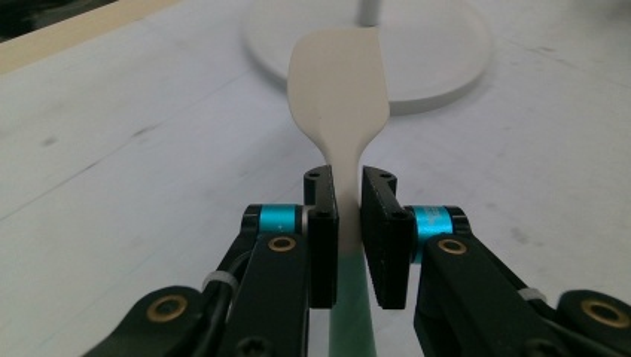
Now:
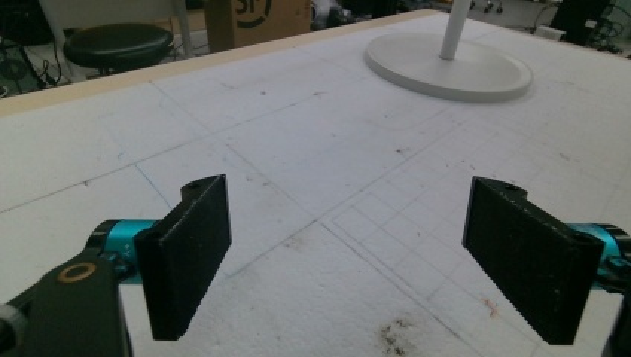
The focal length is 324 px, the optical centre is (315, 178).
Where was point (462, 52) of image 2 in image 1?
[392, 8]
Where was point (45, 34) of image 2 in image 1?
out of view
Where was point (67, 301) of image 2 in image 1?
on the gripper
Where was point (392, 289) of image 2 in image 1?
out of view
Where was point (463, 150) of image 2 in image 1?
hidden
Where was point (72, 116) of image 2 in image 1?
out of view
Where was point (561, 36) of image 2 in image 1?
out of view
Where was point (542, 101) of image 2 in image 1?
[504, 96]
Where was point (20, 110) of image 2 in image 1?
out of view
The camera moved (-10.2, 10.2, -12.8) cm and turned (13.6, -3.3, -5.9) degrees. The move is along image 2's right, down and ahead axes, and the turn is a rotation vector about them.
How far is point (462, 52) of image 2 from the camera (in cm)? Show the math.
In image 1: (392, 8)
Lens distortion: small
Corrected for the turn = (392, 8) rotated by (-13.6, 3.3, 5.9) degrees = (417, 104)
Shift in y = 104 - 52 = 52 px
Pixels from centre = 104 - 178 = -74 px
Depth = (focal length * move down - pixels from centre * move ahead) / shift = (324 * 10.2 - (-74) * (-12.8)) / 52 = (3304.8 - 947.2) / 52 = 2357.6 / 52 = 45.3 cm
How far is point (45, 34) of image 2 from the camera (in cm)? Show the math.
In image 1: out of view, so can't triangulate
Estimated depth ~ 174.5 cm
